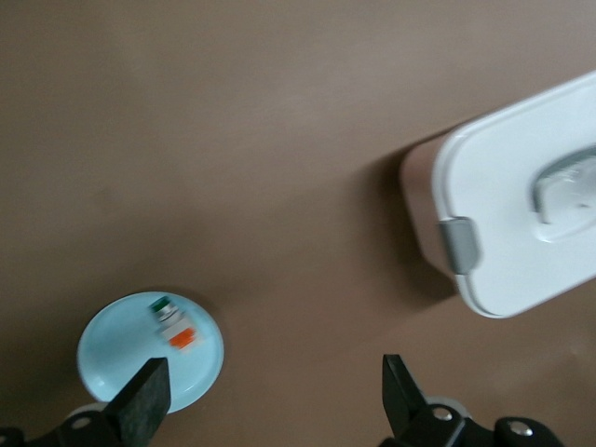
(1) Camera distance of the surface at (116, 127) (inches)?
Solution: 17.4 in
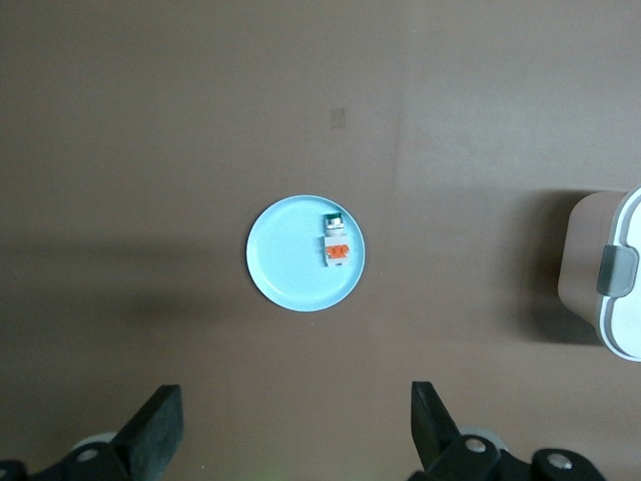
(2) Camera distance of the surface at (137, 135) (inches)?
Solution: 23.2 in
